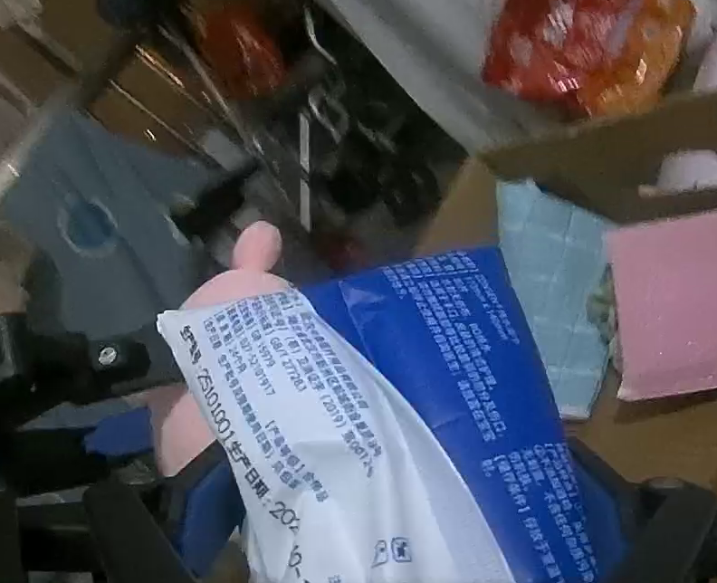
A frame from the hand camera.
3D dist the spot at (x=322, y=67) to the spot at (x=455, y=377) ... 1.73 m
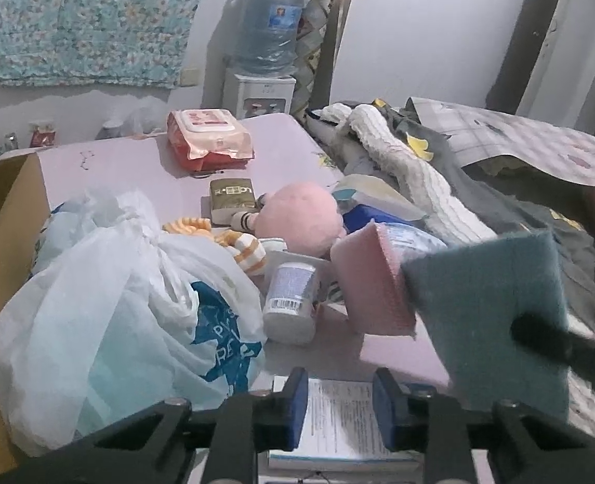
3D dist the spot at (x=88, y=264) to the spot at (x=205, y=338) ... 0.08 m
